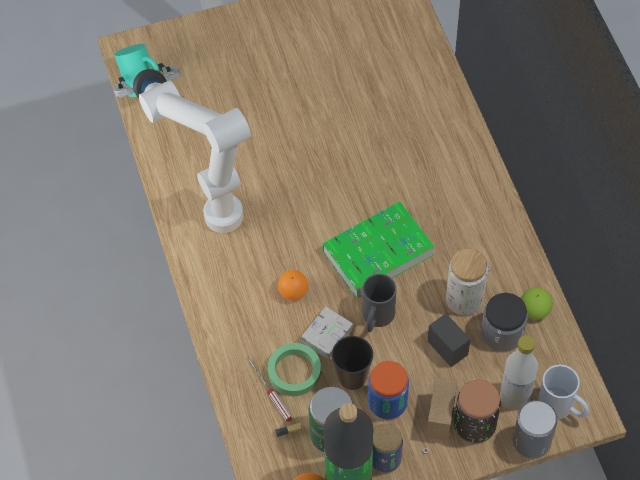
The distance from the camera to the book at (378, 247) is 3.20 meters.
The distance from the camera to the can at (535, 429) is 2.91 meters.
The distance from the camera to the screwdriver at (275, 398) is 3.06 meters.
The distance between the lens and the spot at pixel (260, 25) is 3.53 meters.
